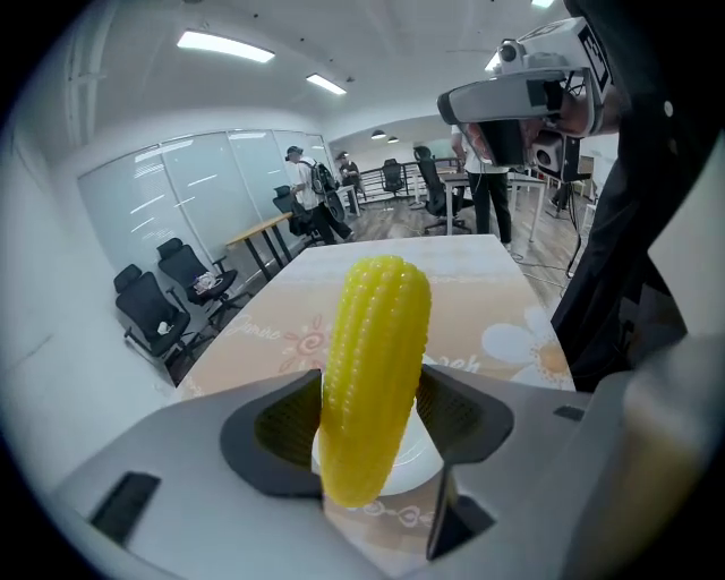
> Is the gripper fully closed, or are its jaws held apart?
The jaws are held apart by the object gripped between them.
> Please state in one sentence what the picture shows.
The picture shows a gripper holding a yellow ear of corn above a table in an office-like room.
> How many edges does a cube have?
Twelve edges.
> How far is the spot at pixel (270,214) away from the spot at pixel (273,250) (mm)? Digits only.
794
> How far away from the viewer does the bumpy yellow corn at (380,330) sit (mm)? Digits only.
76
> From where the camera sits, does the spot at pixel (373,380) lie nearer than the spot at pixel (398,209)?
yep
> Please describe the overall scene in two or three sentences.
A wide-angle view shows a gripper holding a yellow ear of corn over a white dish on a table with a floral-patterned covering. Beyond the table is a bright room with black office chairs, desks, frosted glass panels and several people. On the right, part of a person in dark clothing is visible beside a piece of white and grey equipment.
